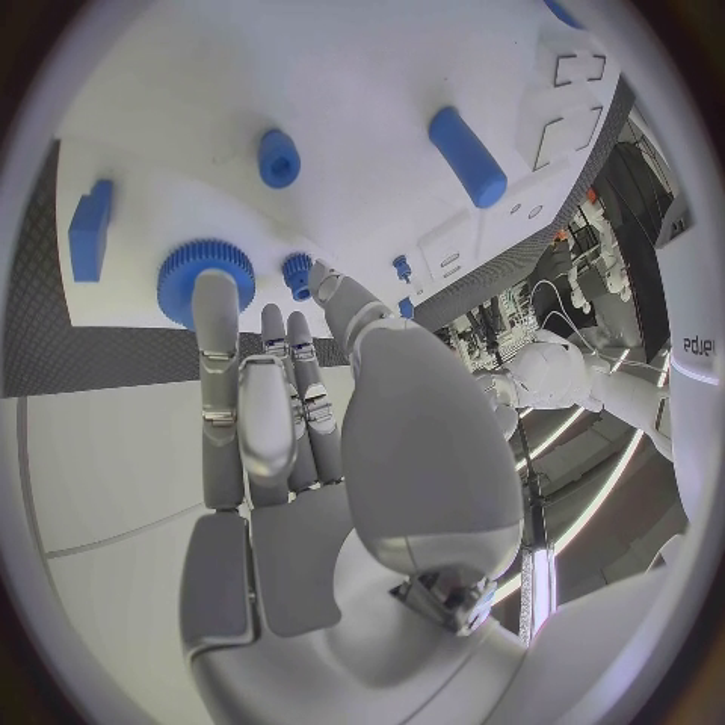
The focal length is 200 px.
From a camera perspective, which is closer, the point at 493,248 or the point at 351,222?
the point at 351,222

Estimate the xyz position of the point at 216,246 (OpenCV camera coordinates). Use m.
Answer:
(-0.076, -0.051, 0.089)

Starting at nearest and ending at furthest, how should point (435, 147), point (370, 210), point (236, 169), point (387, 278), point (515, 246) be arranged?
point (236, 169) → point (435, 147) → point (370, 210) → point (387, 278) → point (515, 246)

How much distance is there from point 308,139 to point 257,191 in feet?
0.090

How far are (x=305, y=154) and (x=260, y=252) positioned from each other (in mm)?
65

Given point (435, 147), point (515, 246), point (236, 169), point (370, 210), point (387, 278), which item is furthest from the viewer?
point (515, 246)

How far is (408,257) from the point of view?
193 mm

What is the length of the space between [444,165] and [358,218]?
0.057 metres

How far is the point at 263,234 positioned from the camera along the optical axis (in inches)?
4.07

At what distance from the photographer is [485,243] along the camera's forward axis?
21.0 centimetres

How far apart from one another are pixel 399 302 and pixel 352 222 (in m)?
0.196

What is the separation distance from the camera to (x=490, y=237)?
7.85 inches

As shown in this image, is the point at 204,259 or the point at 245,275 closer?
the point at 204,259

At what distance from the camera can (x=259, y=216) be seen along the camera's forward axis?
0.092 meters

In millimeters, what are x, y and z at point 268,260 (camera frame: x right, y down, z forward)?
(-59, -55, 123)

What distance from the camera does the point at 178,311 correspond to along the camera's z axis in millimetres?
99

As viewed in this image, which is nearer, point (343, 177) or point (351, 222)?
point (343, 177)

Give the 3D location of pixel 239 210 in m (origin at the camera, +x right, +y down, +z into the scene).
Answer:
(-0.059, -0.062, 0.083)

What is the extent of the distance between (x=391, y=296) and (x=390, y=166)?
187 millimetres

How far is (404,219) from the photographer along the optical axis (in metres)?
0.142

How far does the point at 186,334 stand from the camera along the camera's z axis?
14.7 centimetres

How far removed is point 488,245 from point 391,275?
0.141 metres

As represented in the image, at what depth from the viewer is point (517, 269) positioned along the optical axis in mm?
397
